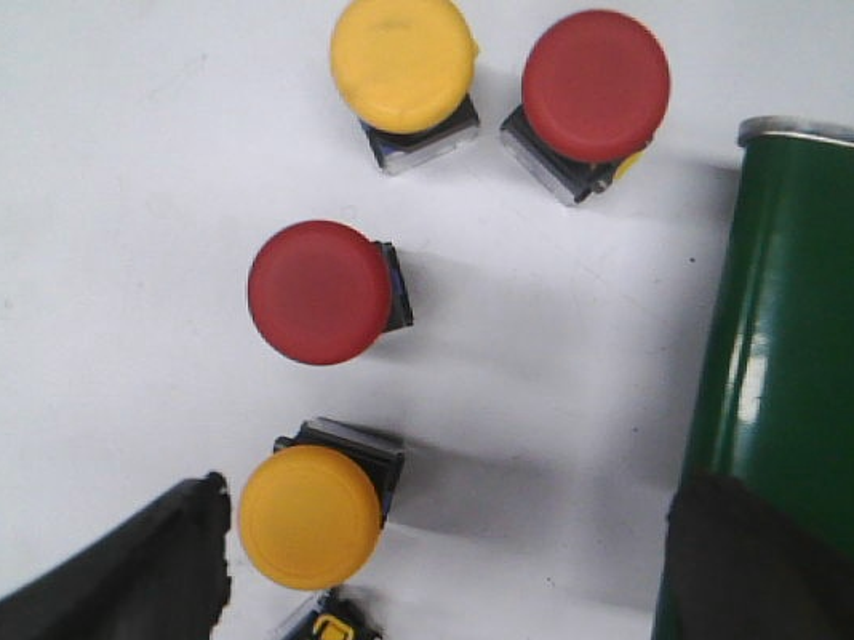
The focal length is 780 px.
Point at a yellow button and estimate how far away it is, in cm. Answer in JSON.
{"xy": [405, 55], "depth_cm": 20.5}
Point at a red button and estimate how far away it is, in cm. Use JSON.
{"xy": [597, 72], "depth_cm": 20.2}
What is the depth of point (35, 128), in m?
0.282
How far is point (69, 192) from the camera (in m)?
0.283
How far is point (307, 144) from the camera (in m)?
0.280
